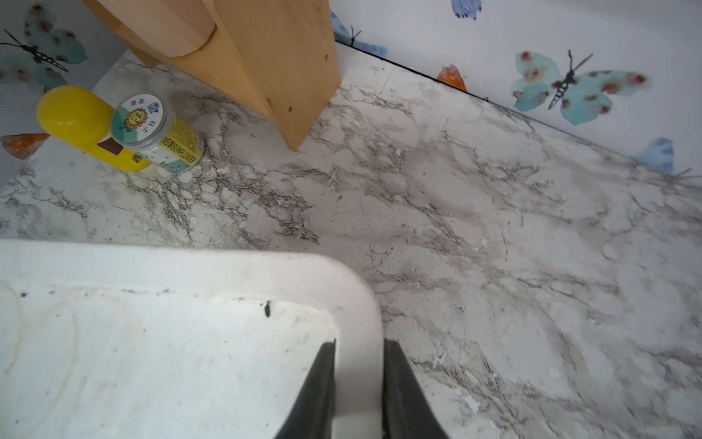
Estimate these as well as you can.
Which lies at a shorter distance from the camera: the spot at (115, 85) or the spot at (253, 236)? Tell me briefly.
Should be the spot at (253, 236).
Find the distance between the spot at (204, 143) and the camera. Tell me briefly.
42.0 cm or so.
Say the depth of the spot at (608, 47). Tell me briefly.
Depth: 28.7 cm.
Give the 3D distance separating the spot at (420, 41) and the spot at (317, 101). Tell me briefly.
Around 19.4 cm, point to point.
Give the depth of the spot at (317, 101) relative to the camera. Tell me briefly.
It's roughly 39.8 cm from the lens.
Depth to the spot at (329, 218), please. Tell me briefly.
The depth is 37.5 cm.
